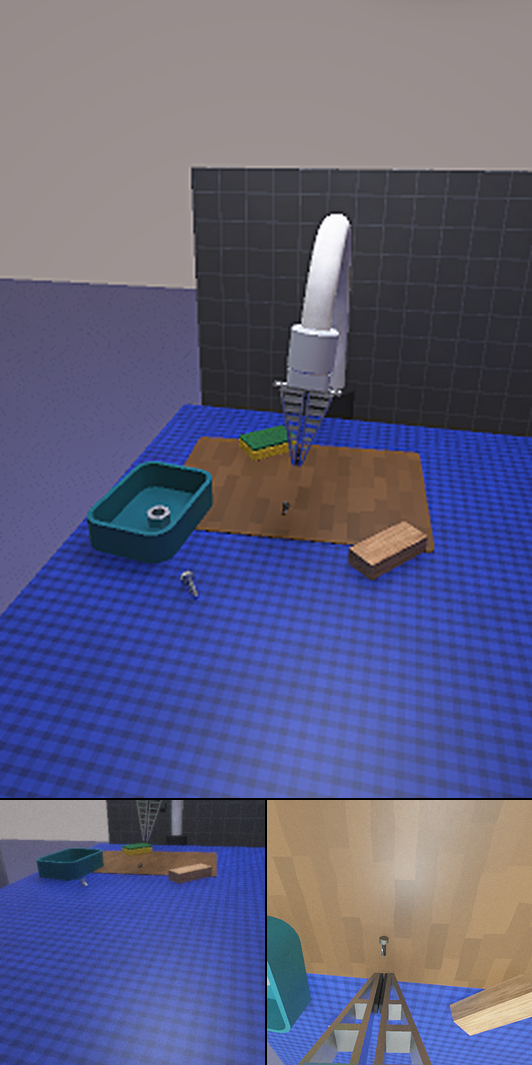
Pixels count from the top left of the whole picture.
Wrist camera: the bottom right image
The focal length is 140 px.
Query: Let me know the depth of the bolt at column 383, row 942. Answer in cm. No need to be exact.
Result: 17 cm
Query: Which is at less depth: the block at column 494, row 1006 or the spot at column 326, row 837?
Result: the spot at column 326, row 837
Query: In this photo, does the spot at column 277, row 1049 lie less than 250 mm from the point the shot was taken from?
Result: no
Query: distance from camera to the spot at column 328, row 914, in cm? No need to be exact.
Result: 17 cm
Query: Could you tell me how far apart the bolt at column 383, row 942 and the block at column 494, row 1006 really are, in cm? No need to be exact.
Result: 16 cm
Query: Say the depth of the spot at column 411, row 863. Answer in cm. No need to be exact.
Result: 13 cm
